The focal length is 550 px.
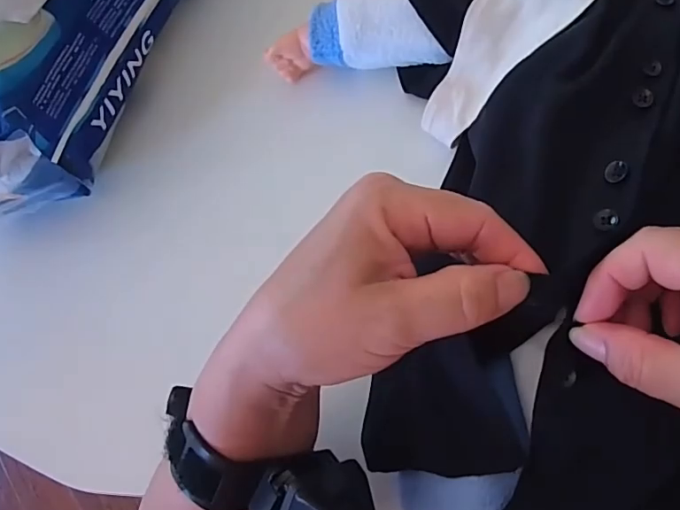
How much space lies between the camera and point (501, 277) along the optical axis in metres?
0.17

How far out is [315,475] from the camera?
0.20 m

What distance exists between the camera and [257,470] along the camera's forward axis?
211 mm

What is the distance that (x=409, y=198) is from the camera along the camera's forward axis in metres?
0.18

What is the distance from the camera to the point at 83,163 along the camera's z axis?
349mm

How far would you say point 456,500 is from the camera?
212mm

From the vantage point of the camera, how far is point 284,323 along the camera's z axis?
176mm

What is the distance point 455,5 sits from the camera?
0.29 meters

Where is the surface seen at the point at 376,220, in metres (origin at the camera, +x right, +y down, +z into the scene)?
(0.011, -0.011, 0.174)

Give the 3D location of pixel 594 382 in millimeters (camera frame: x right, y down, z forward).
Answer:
(93, 47, 181)

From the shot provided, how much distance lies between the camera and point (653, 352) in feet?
0.52
